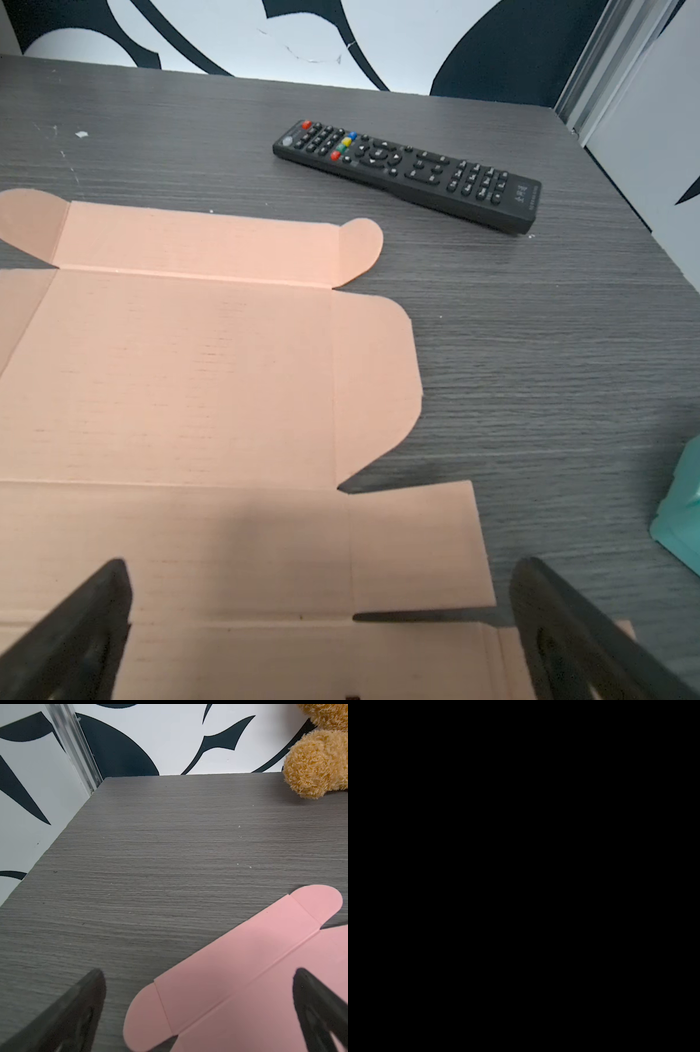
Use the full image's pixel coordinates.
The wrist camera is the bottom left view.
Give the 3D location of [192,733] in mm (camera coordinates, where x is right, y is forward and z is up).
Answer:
(37, 369, 265)

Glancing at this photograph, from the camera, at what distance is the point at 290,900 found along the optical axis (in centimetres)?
18.3

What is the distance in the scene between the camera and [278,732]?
0.333m

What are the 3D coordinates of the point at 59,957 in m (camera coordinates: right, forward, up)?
(-0.104, 0.198, -0.068)

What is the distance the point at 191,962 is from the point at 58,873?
0.678ft

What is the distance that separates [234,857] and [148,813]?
0.167 meters

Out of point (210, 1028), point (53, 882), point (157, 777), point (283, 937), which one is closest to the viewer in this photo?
point (210, 1028)

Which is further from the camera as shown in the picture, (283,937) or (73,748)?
(73,748)

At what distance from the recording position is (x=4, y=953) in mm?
213

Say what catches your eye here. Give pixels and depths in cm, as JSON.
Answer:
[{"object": "pink sheet", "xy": [271, 1000], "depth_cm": 14.1}]

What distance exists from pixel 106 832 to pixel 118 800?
88 millimetres

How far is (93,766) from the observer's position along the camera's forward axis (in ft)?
1.479

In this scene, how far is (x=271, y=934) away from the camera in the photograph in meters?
0.169

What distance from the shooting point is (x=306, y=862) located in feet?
0.683

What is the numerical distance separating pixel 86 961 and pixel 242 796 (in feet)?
0.994

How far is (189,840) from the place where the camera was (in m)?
0.268

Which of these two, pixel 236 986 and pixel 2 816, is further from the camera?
pixel 2 816

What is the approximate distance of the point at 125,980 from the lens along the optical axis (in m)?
0.172
